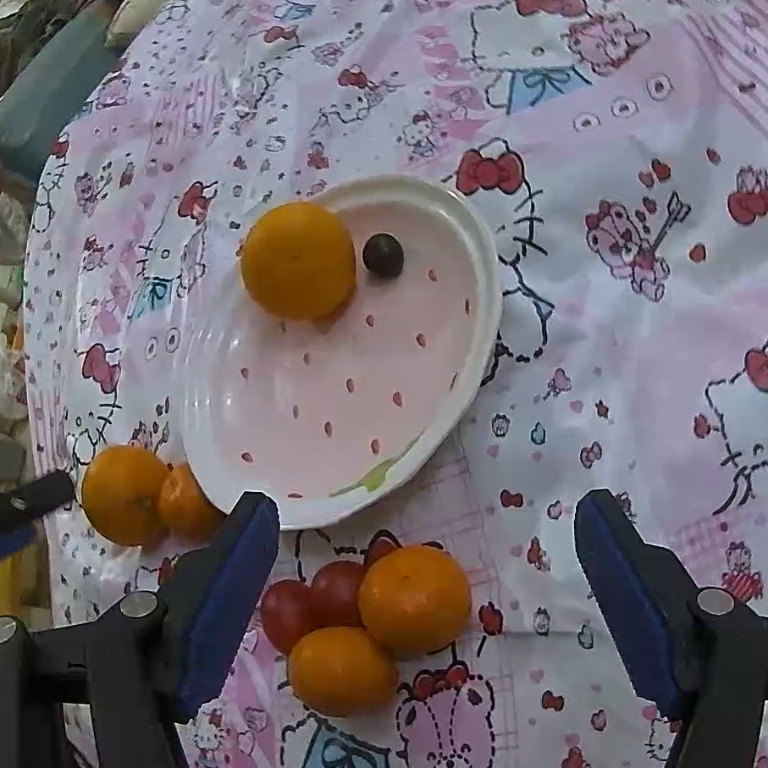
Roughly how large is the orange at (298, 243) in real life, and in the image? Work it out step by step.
Real span ≈ 6.4 cm
Edge pixels: (298, 201), (298, 319)
Span in the image = 319 - 201 = 118 px
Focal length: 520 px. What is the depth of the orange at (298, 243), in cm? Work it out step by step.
Depth = focal length · real span / span in the image = 520 · 6.4 / 118 = 28.2 cm
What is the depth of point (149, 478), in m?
0.270
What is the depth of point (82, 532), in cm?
30.3
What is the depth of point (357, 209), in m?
0.292
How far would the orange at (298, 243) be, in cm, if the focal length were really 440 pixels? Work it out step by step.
Depth = focal length · real span / span in the image = 440 · 6.4 / 118 = 23.9 cm
